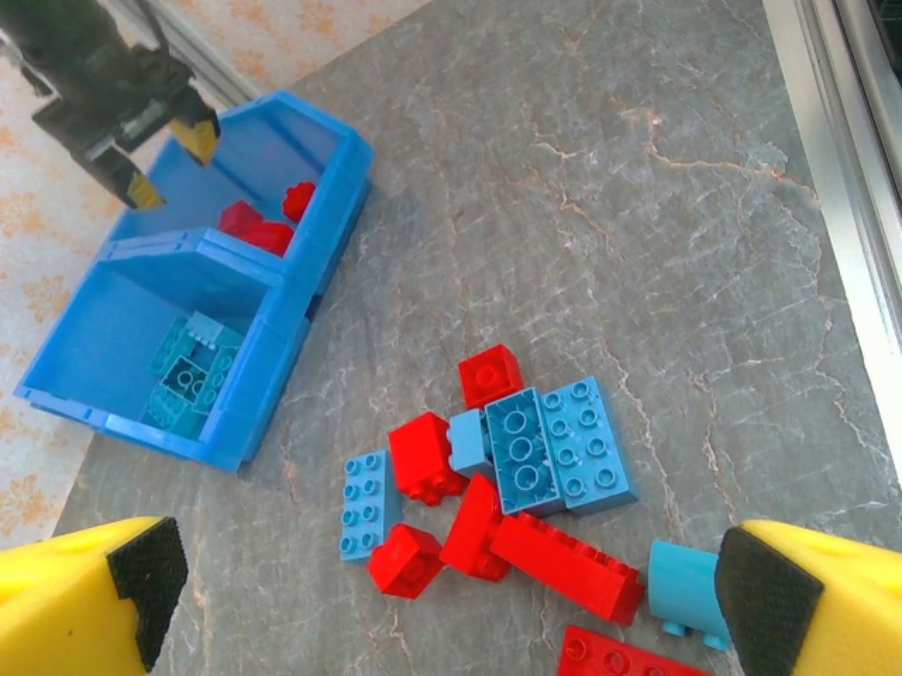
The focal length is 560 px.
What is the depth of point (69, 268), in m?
0.639
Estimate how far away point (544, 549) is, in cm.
25.1
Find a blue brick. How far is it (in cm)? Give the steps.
Location: (524, 472)
Opposite edges: (508, 397), (535, 514)
Apparent size = √((535 − 508)² + (514 − 397)²) = 120 px
Actual size ≈ 6.5 cm
Distance from the camera = focal length × actual size ÷ apparent size = 560 × 6.5 ÷ 120 = 30.3 cm
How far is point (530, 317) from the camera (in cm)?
35.7
